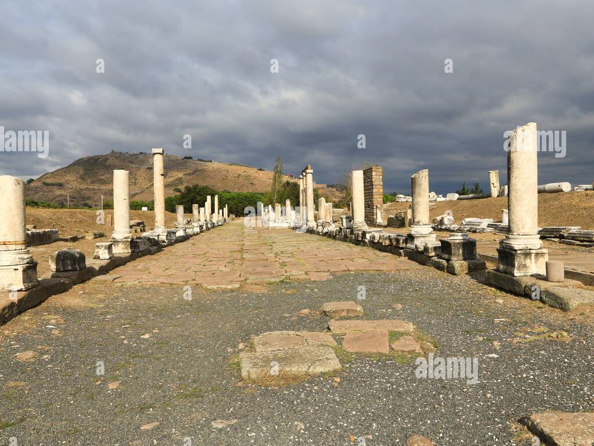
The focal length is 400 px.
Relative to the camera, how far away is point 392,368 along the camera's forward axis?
3.21 meters

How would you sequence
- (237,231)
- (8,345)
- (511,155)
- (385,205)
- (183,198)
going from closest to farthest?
(8,345), (511,155), (237,231), (385,205), (183,198)

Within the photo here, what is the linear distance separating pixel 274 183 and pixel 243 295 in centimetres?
3565

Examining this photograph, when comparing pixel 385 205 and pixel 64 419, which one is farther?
pixel 385 205

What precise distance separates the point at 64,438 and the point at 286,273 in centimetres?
591

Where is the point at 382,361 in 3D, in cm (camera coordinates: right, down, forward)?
(71, 116, 336)

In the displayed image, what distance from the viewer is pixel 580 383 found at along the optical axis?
9.54 ft

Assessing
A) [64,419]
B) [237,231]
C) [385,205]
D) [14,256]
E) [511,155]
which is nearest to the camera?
[64,419]

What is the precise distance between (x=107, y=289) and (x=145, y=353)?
3.53 m

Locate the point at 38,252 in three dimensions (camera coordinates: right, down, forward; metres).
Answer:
(-7.83, 0.90, 11.76)

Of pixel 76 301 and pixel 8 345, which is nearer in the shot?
pixel 8 345

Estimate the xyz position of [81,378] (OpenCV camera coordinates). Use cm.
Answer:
(-170, 123, 303)

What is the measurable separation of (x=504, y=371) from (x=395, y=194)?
44.9 metres

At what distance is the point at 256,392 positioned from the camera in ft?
9.15

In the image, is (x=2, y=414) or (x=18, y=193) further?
(x=18, y=193)

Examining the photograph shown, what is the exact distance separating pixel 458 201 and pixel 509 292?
23902 mm

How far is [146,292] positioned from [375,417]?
494 centimetres

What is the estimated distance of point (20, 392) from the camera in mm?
2773

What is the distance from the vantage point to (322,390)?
2.82 m

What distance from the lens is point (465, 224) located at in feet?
61.4

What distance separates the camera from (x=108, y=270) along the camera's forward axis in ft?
27.3

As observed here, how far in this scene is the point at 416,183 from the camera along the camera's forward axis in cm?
1012

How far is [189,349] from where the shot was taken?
3729 mm
